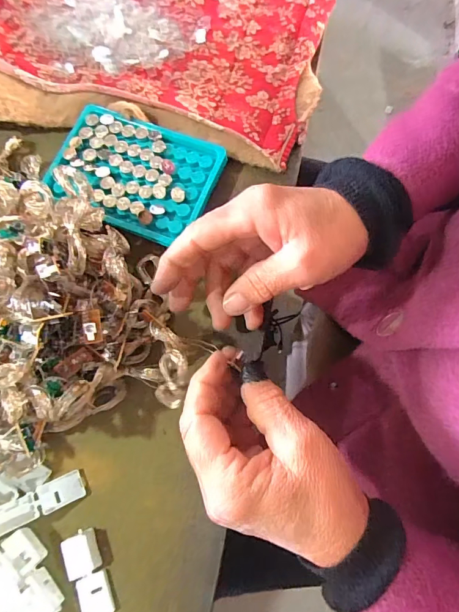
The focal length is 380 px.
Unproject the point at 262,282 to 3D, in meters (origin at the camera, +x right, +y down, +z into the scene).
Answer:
(0.023, -0.015, 0.242)

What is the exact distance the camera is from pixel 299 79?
0.34 metres

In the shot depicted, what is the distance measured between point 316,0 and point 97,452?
1.446 feet

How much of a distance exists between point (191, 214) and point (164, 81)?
0.453 feet

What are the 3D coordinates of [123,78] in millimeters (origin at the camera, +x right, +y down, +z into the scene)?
(-92, -204, 356)

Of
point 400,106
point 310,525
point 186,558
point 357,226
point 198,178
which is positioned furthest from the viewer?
point 400,106

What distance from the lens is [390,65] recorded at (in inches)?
44.93

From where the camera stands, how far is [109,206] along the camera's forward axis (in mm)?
318

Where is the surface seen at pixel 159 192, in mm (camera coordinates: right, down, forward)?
(-54, -91, 315)

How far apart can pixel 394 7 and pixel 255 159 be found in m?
1.29

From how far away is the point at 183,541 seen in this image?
26.9 cm

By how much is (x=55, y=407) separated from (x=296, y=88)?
1.040 feet

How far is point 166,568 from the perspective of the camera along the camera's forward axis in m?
0.27

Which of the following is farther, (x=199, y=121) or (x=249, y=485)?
(x=199, y=121)

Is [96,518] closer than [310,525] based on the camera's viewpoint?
No

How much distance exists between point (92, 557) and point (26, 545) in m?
0.04

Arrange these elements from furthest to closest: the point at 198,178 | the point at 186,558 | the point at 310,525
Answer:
the point at 198,178 > the point at 186,558 > the point at 310,525

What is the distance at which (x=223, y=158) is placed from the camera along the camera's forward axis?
31.8cm

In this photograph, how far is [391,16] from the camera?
3.839ft

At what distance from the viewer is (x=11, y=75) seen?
0.36m

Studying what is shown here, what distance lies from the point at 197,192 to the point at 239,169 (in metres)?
0.05

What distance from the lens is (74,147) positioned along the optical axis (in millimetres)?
335

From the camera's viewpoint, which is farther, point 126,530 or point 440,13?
point 440,13
